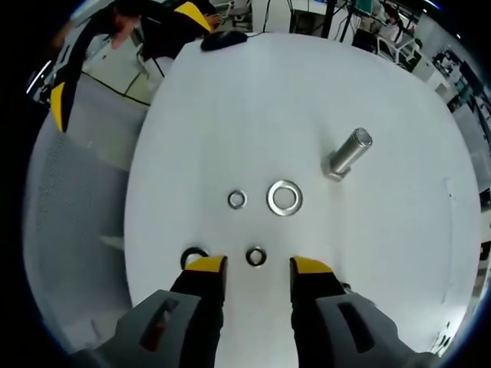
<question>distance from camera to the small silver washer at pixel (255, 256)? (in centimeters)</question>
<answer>14.3</answer>
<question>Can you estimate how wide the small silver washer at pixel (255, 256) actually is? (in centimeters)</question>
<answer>1.9</answer>
